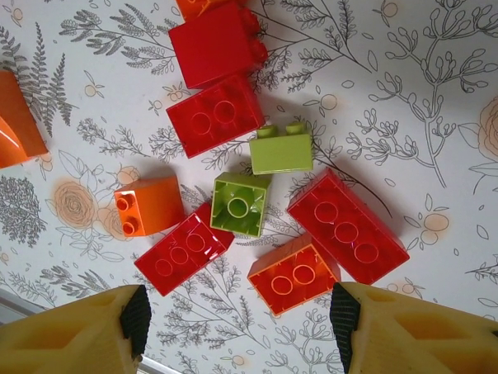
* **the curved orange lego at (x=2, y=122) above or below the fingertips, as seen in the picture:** Above.
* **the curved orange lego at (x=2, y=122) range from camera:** 9 inches.
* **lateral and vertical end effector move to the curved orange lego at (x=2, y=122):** Left: 6 inches, up: 0 inches.
